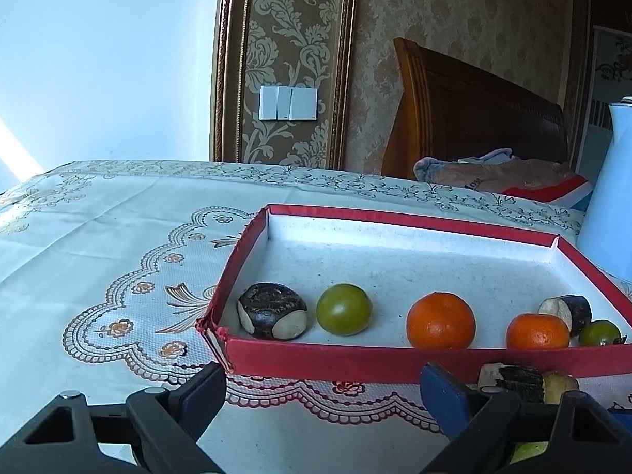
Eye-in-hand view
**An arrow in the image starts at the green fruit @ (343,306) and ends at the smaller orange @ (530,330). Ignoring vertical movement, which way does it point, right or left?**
Right

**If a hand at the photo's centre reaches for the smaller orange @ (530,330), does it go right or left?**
Right

